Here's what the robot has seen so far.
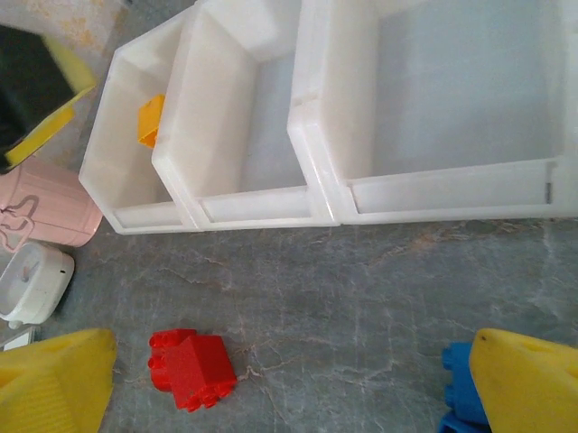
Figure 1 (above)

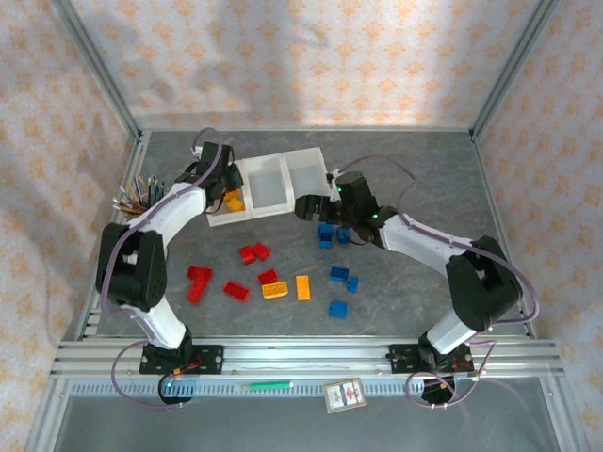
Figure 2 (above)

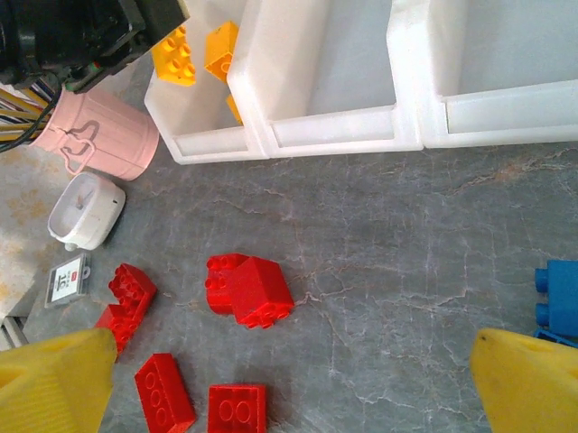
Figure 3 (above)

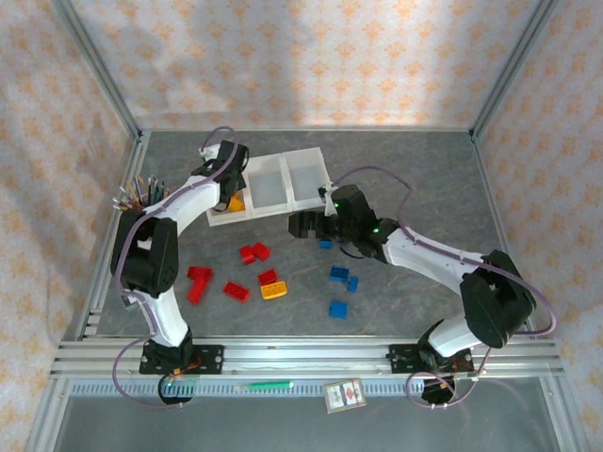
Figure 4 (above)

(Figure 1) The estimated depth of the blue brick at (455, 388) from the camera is 15.6 cm.
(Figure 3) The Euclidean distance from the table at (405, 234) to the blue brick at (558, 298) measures 9.1 cm.
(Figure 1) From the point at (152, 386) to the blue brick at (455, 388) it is 25.7 cm.
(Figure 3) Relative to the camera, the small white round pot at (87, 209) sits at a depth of 41.2 cm.
